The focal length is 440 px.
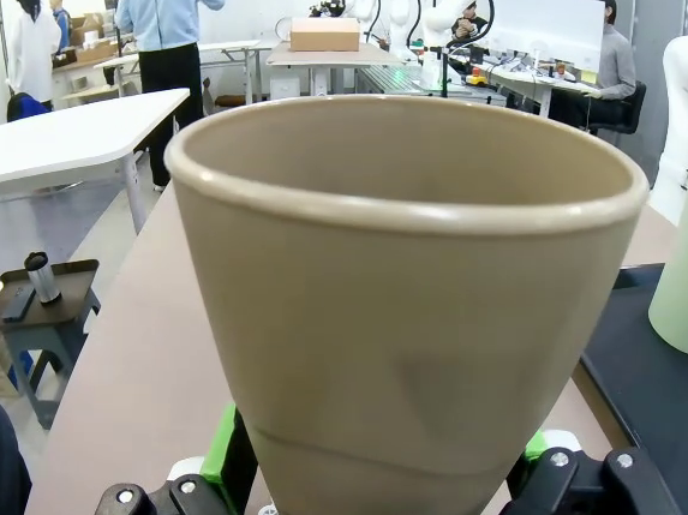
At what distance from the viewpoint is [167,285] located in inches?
11.77

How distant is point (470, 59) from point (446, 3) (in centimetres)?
67.0

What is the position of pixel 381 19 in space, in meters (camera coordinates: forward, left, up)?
(2.836, -0.272, 1.731)

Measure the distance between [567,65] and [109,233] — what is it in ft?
8.460

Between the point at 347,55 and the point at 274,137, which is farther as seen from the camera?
the point at 347,55

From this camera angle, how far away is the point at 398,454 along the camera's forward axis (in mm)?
63

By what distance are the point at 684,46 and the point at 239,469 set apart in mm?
806

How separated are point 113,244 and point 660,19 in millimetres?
4141

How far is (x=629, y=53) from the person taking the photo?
1986 mm

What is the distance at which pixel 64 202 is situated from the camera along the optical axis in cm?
256.5

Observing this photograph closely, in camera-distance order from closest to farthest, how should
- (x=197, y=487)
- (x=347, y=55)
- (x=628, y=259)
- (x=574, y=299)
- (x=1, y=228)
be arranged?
(x=574, y=299) < (x=197, y=487) < (x=628, y=259) < (x=347, y=55) < (x=1, y=228)

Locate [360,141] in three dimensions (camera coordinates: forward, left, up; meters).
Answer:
(0.108, -0.004, 0.030)

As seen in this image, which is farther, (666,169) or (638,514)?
(666,169)

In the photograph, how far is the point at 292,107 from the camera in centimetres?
10.3

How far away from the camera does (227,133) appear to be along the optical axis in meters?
0.092

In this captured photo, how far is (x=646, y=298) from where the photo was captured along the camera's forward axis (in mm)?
288

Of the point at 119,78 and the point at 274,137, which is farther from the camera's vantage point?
the point at 119,78

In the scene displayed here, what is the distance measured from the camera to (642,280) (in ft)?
0.996

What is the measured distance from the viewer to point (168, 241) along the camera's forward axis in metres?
0.352

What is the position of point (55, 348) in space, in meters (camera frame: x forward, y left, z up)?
(0.960, 0.766, -0.236)

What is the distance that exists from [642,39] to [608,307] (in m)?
3.786

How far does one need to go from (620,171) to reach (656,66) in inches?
151.72

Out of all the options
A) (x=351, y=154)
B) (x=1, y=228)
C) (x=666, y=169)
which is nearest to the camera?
(x=351, y=154)
